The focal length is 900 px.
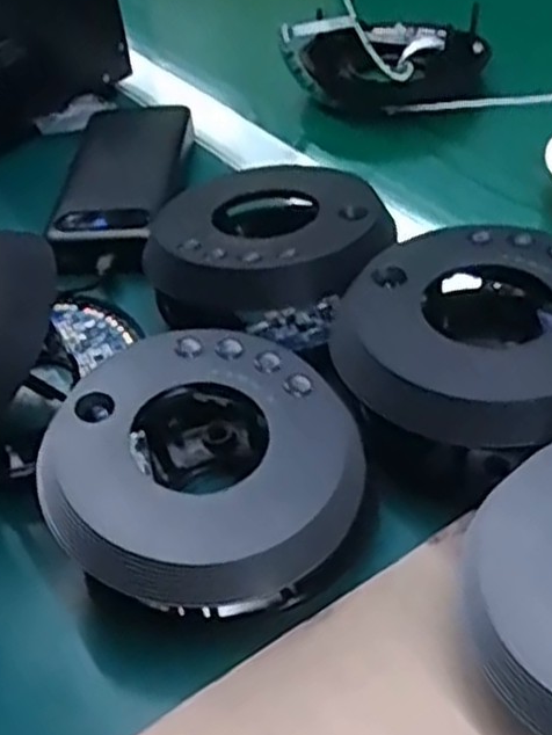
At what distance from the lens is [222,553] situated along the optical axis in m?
0.316

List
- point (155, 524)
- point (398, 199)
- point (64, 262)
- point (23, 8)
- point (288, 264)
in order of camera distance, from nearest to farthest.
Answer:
point (155, 524), point (288, 264), point (64, 262), point (23, 8), point (398, 199)

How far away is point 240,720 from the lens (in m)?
0.327

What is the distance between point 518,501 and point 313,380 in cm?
9.6

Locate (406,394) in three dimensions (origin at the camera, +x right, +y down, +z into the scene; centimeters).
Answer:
(5.1, 1.1, 35.8)

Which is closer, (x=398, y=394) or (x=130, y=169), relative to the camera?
(x=398, y=394)

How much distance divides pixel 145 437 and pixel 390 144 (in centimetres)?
33.4

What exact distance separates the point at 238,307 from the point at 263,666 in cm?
21.1

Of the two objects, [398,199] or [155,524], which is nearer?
[155,524]

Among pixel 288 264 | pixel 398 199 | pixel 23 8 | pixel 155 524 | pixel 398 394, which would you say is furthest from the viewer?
pixel 398 199

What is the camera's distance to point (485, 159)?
0.600m

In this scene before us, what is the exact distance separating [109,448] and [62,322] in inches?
5.82

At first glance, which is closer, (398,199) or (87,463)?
(87,463)

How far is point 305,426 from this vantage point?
0.357 m

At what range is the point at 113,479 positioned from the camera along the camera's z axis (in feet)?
1.127

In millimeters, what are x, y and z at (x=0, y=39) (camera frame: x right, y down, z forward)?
(-182, -215, 596)

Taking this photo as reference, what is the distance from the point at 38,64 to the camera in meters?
0.625

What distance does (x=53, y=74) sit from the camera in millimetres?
640

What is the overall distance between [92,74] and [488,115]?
28.3 centimetres

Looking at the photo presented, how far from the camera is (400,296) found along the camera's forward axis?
1.294ft

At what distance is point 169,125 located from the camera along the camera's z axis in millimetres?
601

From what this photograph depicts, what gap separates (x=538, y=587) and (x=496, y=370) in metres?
0.093

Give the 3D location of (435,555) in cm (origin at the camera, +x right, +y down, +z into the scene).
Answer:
(6.5, 7.8, 36.9)
